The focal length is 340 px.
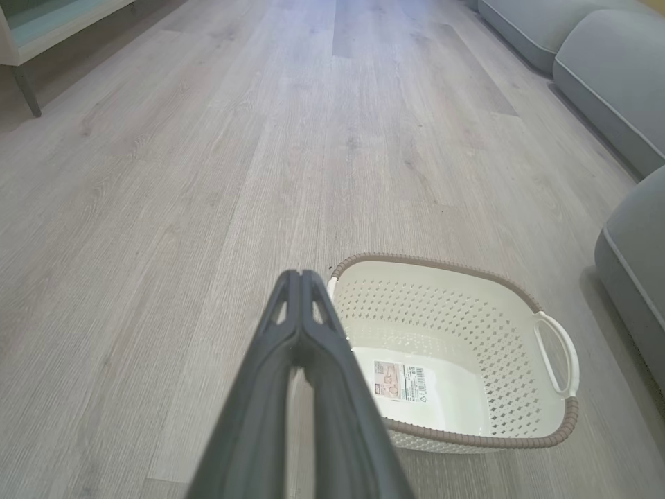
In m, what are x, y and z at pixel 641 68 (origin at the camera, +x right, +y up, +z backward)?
(1.029, 0.604, -1.121)

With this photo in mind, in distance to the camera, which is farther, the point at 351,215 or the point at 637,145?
the point at 637,145

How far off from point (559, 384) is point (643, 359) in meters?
0.391

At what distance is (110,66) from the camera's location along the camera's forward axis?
107.4 cm

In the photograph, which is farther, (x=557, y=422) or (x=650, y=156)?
(x=650, y=156)

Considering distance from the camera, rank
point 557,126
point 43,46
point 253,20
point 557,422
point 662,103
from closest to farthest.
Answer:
point 557,422 < point 43,46 < point 662,103 < point 557,126 < point 253,20

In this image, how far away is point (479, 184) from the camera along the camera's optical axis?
0.961 meters

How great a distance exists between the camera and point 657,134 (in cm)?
103.9

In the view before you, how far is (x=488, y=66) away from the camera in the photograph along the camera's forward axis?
1.672 meters

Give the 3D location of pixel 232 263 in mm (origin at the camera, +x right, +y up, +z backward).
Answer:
(-194, -27, -639)

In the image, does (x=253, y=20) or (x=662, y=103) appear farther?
(x=253, y=20)

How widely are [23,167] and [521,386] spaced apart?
3.514 feet

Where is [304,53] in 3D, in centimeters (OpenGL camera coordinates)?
(-12.3, 84.5, -141.1)

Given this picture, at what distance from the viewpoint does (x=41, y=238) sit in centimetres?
60.0

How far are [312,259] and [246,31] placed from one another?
4.417 ft

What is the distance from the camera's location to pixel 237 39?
55.02 inches

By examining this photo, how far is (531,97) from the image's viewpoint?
147.0cm

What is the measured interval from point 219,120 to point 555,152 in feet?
3.613

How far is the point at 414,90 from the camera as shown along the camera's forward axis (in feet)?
4.375

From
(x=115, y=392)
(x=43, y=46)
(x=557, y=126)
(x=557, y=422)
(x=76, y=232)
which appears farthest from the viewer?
(x=557, y=126)

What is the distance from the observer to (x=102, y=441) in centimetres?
42.3

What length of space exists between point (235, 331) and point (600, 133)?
1.541 meters

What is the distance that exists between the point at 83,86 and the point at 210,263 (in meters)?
0.835
